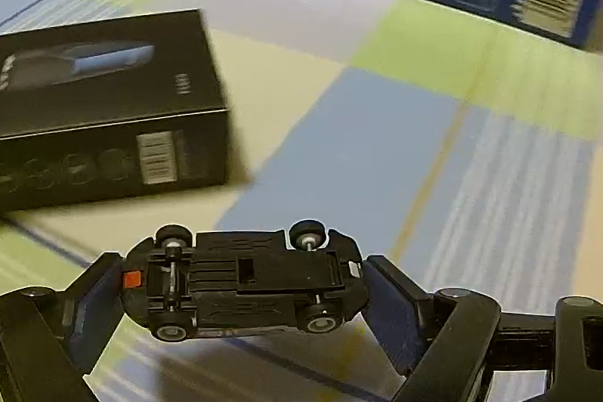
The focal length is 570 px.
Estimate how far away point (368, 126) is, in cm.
27.4
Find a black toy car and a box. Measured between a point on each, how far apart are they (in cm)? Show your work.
Black toy car: at (217, 285), depth ≈ 13.2 cm
Box: at (95, 110), depth ≈ 21.6 cm
Gap in the image plane ≈ 6.8 cm
Depth gap = 21.6 - 13.2 = 8.4 cm
Total distance = √(gap in the image plane² + depth gap²) = √(6.8² + 8.4²) = 10.8 cm
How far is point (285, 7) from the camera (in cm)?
36.0
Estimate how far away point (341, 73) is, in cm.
30.7
